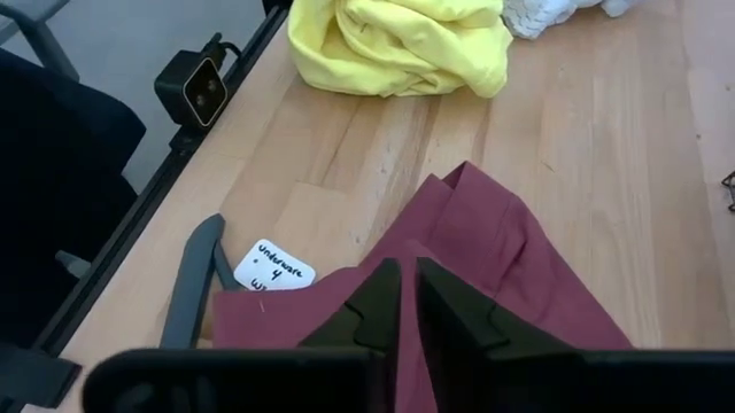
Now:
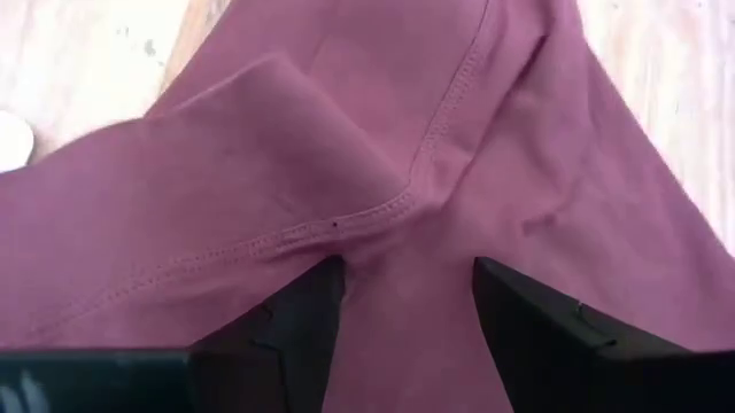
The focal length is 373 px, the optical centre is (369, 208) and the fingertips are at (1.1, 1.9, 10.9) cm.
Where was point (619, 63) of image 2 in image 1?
[572, 253]
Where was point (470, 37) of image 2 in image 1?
[492, 240]
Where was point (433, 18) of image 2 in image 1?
[479, 233]
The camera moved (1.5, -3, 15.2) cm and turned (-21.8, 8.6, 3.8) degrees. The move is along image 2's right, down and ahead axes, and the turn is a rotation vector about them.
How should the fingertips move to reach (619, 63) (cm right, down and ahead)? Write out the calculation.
Match in image 1: (572, 253)
Lens distortion: small
Corrected for the turn = (572, 253) rotated by (21.8, -8.6, -3.8) degrees = (507, 99)
Disparity in x = 507 - 619 = -112 px
Pixels from centre = 507 - 369 = 138 px
Depth = (focal length * move right - pixels from centre * move ahead) / disparity = (373 * 1.5 - 138 * 15.2) / (-112) = (559.5 - 2097.6) / (-112) = -1538.1 / (-112) = 13.7 cm
Right of the camera ≈ 9.3 cm
Down from the camera ≈ -5.4 cm
From the fingertips = (right, down, depth) - fingertips = (9.3, -5.4, 13.7) - (1.1, 1.9, 10.9) = (8.2, -7.3, 2.8) cm
Between the fingers? no
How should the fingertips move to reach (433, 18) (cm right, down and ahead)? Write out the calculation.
Match in image 1: (479, 233)
Lens distortion: small
Corrected for the turn = (479, 233) rotated by (21.8, -8.6, -3.8) degrees = (420, 83)
Disparity in y = 83 - 18 = 65 px
Pixels from centre = 83 - 208 = -125 px
Depth = (focal length * move down - pixels from centre * move ahead) / disparity = (373 * (-3) - (-125) * 15.2) / 65 = (-1119 - (-1900)) / 65 = 781 / 65 = 12.0 cm
Right of the camera = (x - centre x) * depth / focal length = (433 - 369) * 12.0 / 373 = 2.1 cm
Down from the camera = (y - centre y) * depth / focal length = (18 - 208) * 12.0 / 373 = -6.1 cm
From the fingertips = (right, down, depth) - fingertips = (2.1, -6.1, 12.0) - (1.1, 1.9, 10.9) = (1.0, -8.0, 1.1) cm
Between the fingers? no
